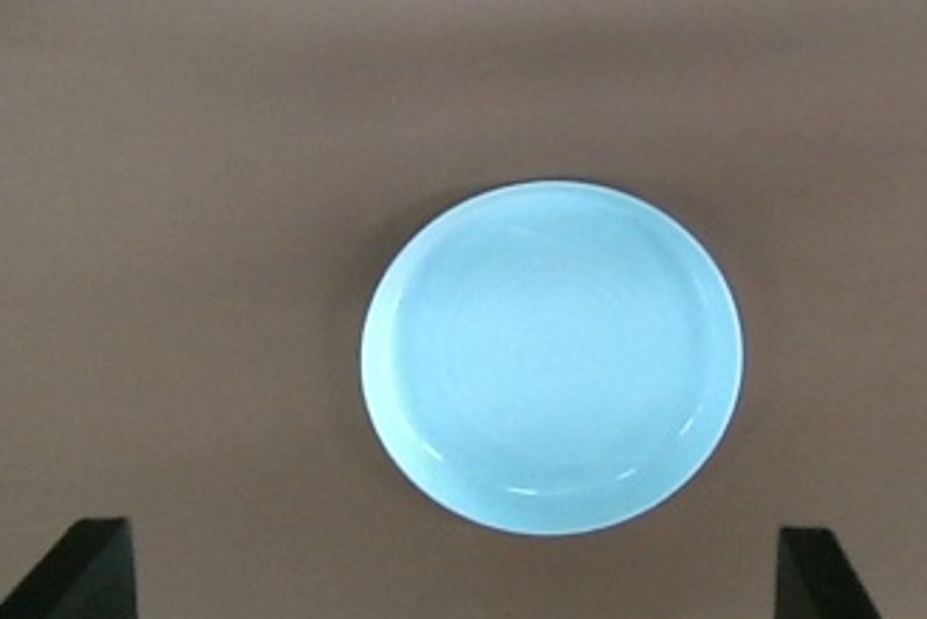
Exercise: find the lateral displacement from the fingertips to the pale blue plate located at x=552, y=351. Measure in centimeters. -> right by 2.1 cm
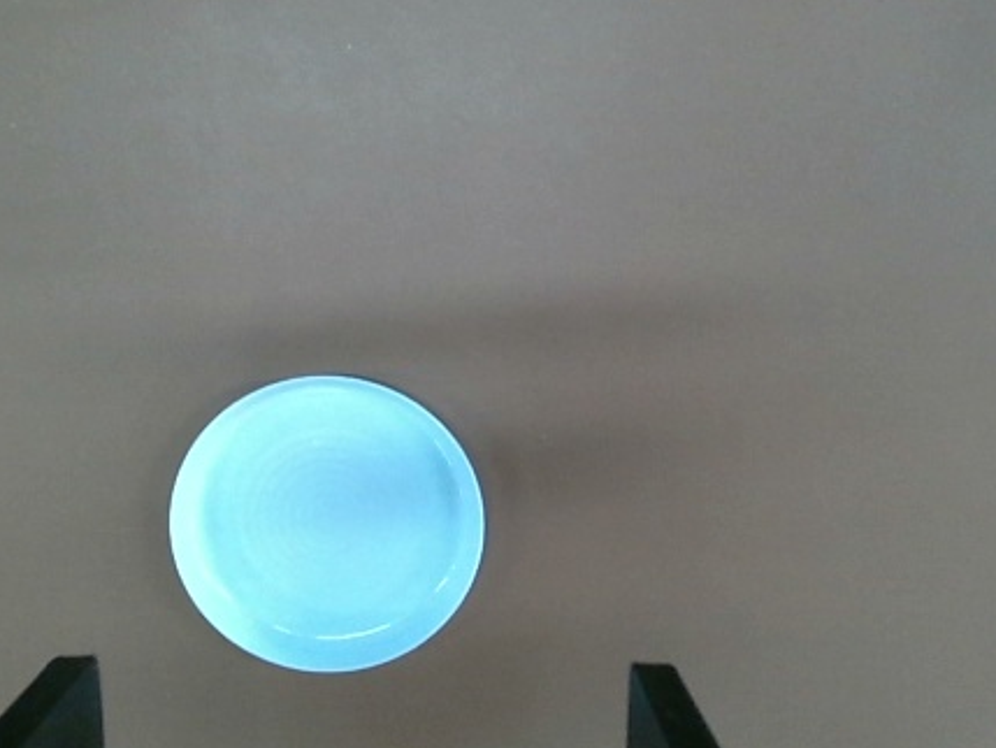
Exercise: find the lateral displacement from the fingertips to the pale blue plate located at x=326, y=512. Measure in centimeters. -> left by 5.0 cm
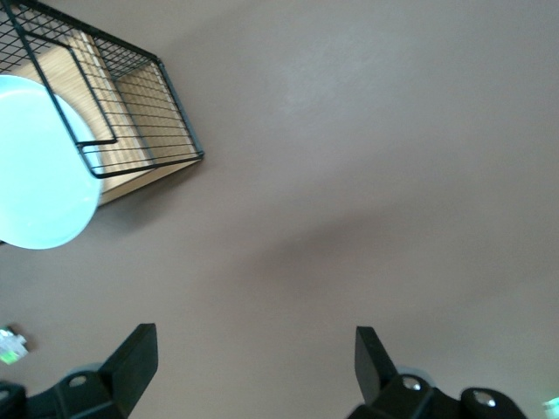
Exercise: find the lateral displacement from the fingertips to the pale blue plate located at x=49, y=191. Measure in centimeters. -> left by 25.1 cm
